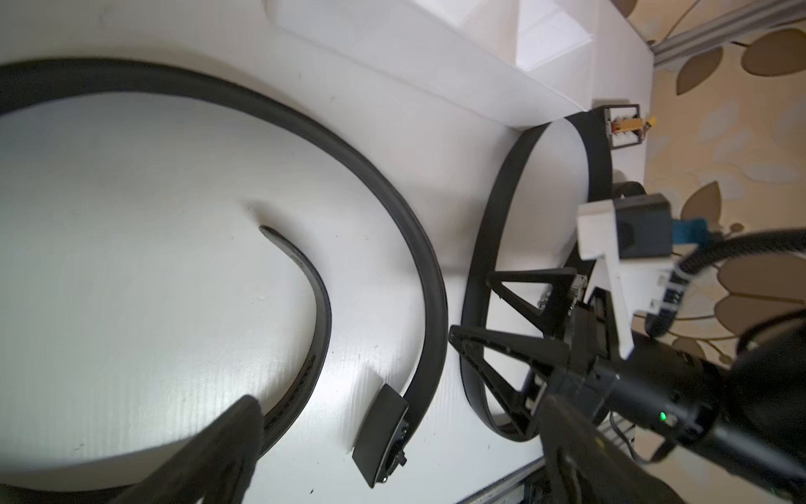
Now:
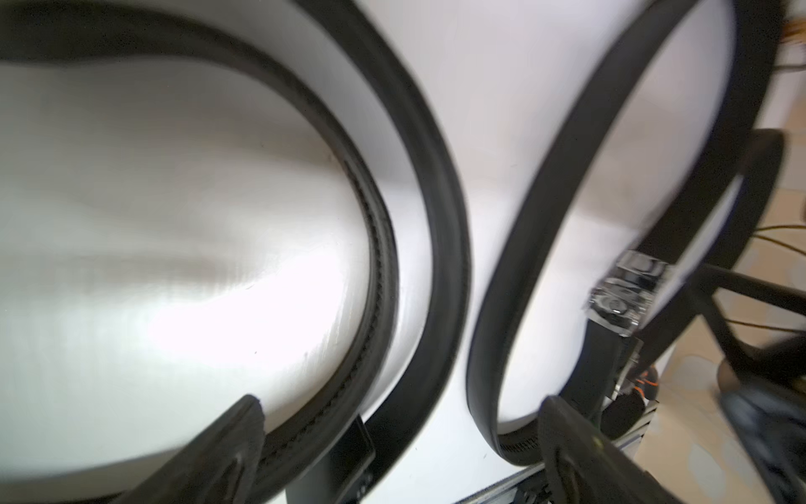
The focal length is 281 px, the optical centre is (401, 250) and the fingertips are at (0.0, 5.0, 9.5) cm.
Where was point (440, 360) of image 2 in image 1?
[439, 353]
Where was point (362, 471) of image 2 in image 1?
[402, 420]
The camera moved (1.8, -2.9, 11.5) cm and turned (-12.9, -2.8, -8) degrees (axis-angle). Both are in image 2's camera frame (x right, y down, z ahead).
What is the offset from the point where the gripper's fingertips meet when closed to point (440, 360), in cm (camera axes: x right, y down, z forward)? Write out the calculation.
In image 1: (439, 353)
Lens distortion: small
Without the rotation = (439, 353) rotated by (12.9, 2.8, 8) degrees = (441, 291)
Shift in y = 291 − 360 = -69 px
Pixels from centre = 291 − 250 = 41 px
Depth = (focal length × move down − pixels from centre × move ahead) ÷ shift = (281 × (-2.9) − 41 × 11.5) ÷ (-69) = (-814.9 − 471.5) ÷ (-69) = -1286.4 ÷ (-69) = 18.6 cm
Right of the camera ≈ 2.6 cm
Down from the camera ≈ 6.8 cm
Offset = (right, down, depth) − fingertips = (2.6, 6.8, 18.6) − (0.0, 5.0, 9.5) = (2.6, 1.8, 9.1) cm
Between the fingers? no
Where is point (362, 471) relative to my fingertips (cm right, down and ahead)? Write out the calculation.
In image 1: (402, 420)
Lens distortion: small
Without the rotation = (402, 420) rotated by (12.9, 2.8, 8) degrees = (398, 342)
Shift in y = 342 − 471 = -129 px
Pixels from centre = 342 − 250 = 92 px
Depth = (focal length × move down − pixels from centre × move ahead) ÷ shift = (281 × (-2.9) − 92 × 11.5) ÷ (-129) = (-814.9 − 1058) ÷ (-129) = -1872.9 ÷ (-129) = 14.5 cm
Right of the camera ≈ -2.0 cm
Down from the camera ≈ 10.6 cm
Offset = (right, down, depth) − fingertips = (-2.0, 10.6, 14.5) − (0.0, 5.0, 9.5) = (-2.0, 5.6, 5.0) cm
Between the fingers? no
